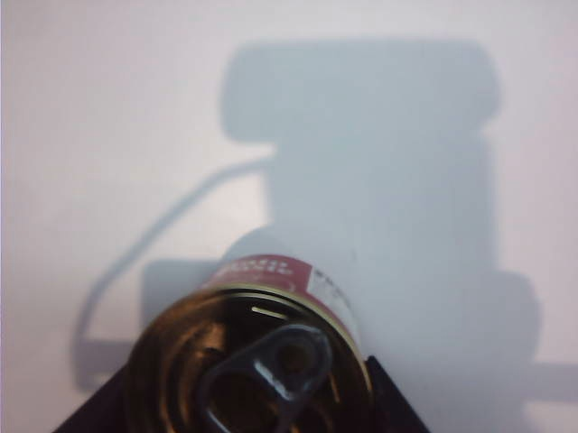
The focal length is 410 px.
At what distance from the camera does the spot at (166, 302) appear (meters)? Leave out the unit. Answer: 0.140
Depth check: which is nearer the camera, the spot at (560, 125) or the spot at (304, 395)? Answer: spot at (304, 395)
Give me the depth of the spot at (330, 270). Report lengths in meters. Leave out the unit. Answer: 0.134
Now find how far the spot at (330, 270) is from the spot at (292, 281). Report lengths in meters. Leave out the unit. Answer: 0.037
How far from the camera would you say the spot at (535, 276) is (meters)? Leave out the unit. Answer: 0.129
